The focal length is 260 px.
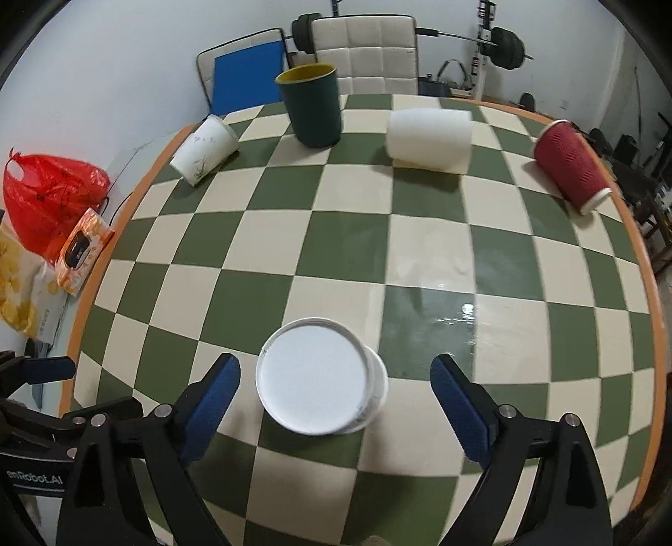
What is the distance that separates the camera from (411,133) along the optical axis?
22.6 cm

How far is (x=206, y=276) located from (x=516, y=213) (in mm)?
345

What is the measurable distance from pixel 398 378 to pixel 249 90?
1.110 meters

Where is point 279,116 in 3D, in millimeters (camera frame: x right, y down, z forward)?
(-86, -284, 363)

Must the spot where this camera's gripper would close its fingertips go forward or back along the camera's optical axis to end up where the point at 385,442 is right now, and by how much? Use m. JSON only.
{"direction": "forward", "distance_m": 0.042}

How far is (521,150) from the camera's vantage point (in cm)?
27.0

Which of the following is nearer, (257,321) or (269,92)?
(257,321)

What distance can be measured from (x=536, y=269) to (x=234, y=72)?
1.164 meters

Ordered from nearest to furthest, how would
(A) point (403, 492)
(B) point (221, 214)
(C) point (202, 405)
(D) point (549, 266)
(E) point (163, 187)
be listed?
(C) point (202, 405), (A) point (403, 492), (D) point (549, 266), (B) point (221, 214), (E) point (163, 187)

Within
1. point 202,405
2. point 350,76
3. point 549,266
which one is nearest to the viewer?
point 202,405

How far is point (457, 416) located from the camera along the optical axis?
8.6 centimetres

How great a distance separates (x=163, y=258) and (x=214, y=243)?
0.080 meters

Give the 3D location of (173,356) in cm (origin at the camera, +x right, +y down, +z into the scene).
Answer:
(-15.8, 7.1, 22.1)

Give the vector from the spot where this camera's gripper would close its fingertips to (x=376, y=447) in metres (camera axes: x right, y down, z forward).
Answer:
(0.033, 0.087, 0.041)

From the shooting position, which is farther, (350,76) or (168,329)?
(350,76)

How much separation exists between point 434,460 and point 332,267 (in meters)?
0.188

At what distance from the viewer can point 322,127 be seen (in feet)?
0.897

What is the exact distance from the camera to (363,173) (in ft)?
0.905

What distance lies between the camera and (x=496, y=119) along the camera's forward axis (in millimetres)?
308

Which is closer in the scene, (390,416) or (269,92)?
(390,416)

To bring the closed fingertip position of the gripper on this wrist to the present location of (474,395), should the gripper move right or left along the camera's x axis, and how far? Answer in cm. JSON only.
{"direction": "right", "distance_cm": 5.3}

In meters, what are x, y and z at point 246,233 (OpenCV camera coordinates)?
(-0.091, -0.057, 0.265)

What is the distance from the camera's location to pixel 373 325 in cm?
20.9

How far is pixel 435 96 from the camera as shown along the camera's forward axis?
1.167m

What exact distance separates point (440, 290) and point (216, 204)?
27.2cm

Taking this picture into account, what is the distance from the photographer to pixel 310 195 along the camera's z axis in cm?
27.3

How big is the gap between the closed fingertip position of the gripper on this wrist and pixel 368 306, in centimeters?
9.3
